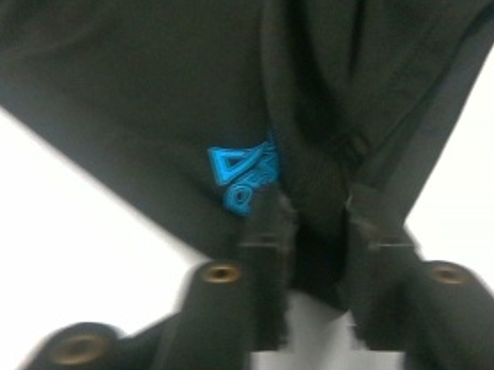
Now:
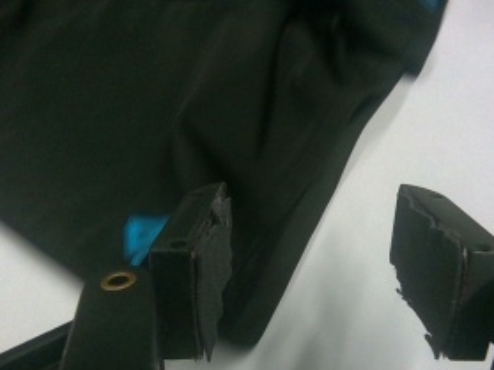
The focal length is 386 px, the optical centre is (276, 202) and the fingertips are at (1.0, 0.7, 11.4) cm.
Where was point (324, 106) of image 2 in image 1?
[430, 19]
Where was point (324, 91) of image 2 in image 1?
out of view
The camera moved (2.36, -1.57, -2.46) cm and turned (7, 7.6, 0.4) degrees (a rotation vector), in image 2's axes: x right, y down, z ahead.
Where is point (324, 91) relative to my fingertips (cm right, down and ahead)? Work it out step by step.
Match in image 1: out of view, so can't triangulate
Depth: about 21.1 cm
Right of the camera = (x - centre x) * depth / focal length = (324 - 276) * 21.1 / 386 = 2.6 cm
Down from the camera = (y - centre y) * depth / focal length = (91 - 202) * 21.1 / 386 = -6.1 cm
From the fingertips = (right, down, depth) - fingertips = (2.6, -6.1, 21.1) - (1.0, 0.7, 11.4) = (1.6, -6.8, 9.7) cm
Would the fingertips close on that exact spot? no
